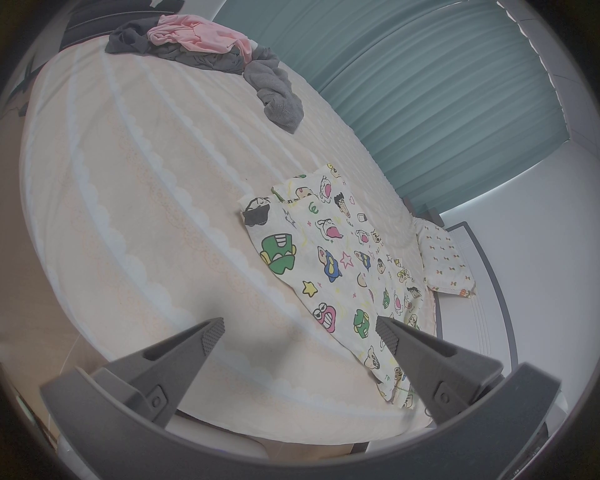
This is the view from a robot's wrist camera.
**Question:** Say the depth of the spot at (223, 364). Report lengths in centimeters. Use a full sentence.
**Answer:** The estimated depth of the spot at (223, 364) from the camera is 11.0 cm.

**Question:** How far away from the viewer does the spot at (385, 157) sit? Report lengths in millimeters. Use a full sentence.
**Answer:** From the lens, the spot at (385, 157) is about 1317 mm away.

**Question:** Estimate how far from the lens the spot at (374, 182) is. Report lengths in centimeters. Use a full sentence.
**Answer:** The spot at (374, 182) is at a depth of 74.2 cm.

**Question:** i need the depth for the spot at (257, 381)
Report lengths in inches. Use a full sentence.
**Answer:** The spot at (257, 381) has a depth from the camera of 4.7 in.

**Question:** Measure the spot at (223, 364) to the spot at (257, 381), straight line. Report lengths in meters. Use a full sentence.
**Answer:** As the crow flies, the spot at (223, 364) to the spot at (257, 381) is 0.038 m.

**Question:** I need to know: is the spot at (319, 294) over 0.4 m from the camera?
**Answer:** No

